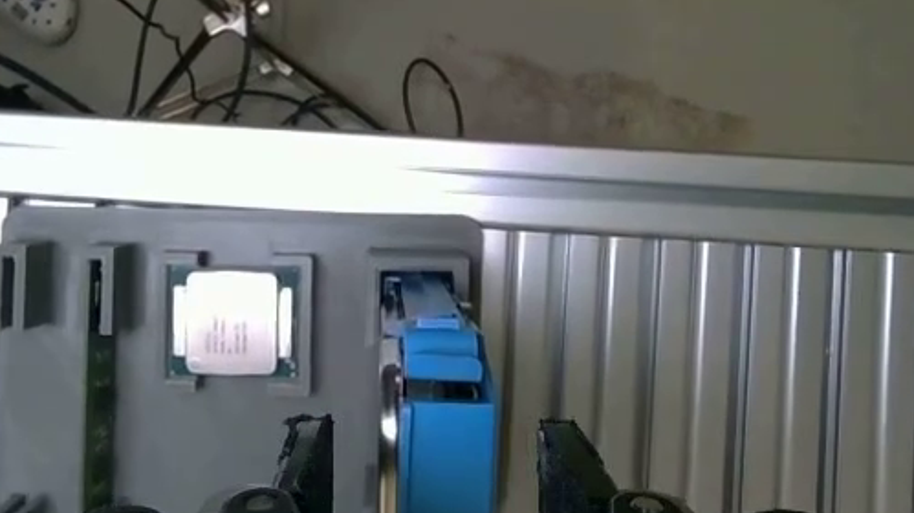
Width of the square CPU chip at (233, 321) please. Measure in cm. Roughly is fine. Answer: About 5 cm, judging by the image.
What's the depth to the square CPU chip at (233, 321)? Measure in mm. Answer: 290 mm or so.
